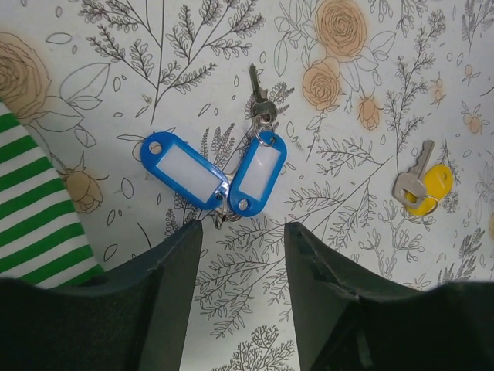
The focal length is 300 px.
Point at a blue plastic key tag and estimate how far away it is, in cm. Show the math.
Location: (179, 166)
Opposite edges: (145, 141), (222, 198)
Size in pixels = sqrt((222 - 145)**2 + (198 - 141)**2) = 96 px
Real size ~ 4.7 cm
Distance = focal length * real size / size in pixels = 300 * 4.7 / 96 = 14.7 cm
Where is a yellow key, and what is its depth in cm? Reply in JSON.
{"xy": [438, 179], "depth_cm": 21.6}
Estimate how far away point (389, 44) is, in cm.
19.9
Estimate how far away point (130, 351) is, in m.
0.07
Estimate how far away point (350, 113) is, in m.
0.19
